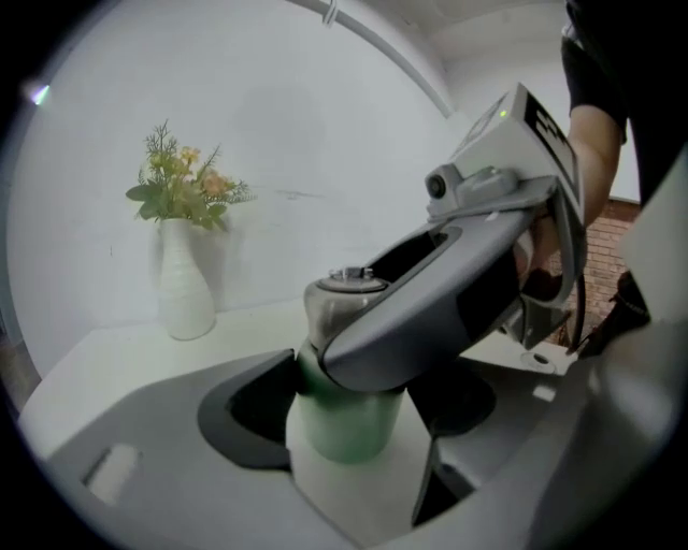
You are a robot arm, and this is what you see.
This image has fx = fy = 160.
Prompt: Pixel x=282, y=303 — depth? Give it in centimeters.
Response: Around 41.0 centimeters.

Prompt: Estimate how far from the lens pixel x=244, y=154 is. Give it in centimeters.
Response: Around 29.5 centimeters.

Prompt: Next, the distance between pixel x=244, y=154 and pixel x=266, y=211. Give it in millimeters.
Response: Around 152 millimeters.

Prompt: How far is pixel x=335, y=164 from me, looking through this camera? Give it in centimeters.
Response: Around 44.8 centimeters.

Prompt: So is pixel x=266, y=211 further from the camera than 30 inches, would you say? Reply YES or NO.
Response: NO.

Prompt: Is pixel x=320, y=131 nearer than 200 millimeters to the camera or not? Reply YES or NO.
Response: NO.

